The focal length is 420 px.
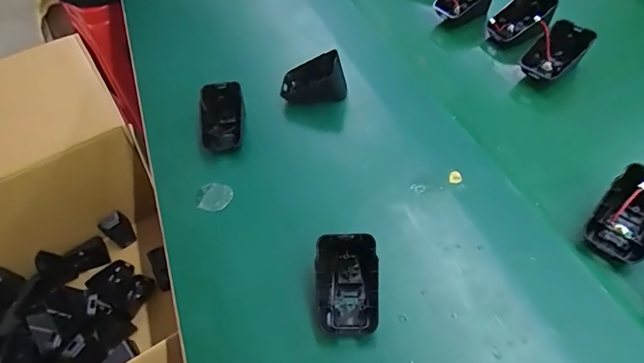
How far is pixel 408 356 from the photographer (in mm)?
289

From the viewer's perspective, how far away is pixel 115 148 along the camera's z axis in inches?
25.69

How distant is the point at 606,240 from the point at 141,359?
0.430 m

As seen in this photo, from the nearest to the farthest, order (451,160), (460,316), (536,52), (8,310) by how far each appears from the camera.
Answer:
(460,316)
(451,160)
(536,52)
(8,310)

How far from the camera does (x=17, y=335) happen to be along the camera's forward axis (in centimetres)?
63.4

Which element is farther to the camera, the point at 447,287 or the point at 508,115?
the point at 508,115

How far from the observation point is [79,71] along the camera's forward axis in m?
0.725

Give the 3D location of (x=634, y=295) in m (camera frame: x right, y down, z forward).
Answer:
(0.228, 0.083, 0.307)

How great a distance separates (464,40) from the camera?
0.506 metres

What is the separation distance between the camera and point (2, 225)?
660mm

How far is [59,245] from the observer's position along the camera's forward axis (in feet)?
2.409

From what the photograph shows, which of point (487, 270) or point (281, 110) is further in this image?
point (281, 110)

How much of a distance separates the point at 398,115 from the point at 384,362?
0.236 meters

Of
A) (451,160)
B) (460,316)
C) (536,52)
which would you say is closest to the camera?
(460,316)

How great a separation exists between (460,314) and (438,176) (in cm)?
12.3

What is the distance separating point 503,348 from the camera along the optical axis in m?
0.285

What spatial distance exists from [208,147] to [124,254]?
420mm

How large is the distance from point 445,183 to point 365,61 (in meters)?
0.193

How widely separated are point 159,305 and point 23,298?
0.668 feet

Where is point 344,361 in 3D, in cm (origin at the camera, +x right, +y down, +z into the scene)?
(1.6, 12.7, 29.7)

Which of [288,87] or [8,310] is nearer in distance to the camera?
[288,87]

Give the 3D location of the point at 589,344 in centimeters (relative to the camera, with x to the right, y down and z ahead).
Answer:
(17.9, 10.9, 28.2)

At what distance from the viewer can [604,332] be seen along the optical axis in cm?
28.6
